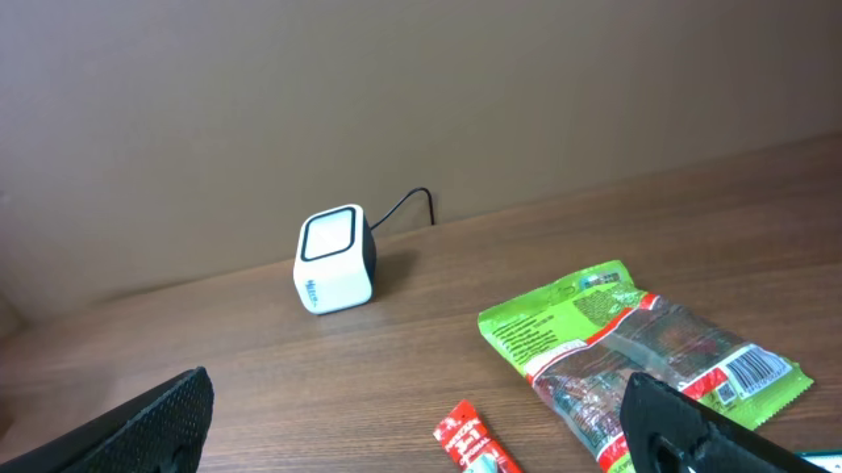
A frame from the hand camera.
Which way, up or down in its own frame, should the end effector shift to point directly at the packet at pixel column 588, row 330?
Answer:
down
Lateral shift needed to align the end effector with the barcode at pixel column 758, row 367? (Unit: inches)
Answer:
8.1 inches right
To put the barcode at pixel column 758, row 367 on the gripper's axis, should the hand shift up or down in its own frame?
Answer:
down
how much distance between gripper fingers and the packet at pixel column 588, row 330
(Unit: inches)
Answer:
10.2 inches
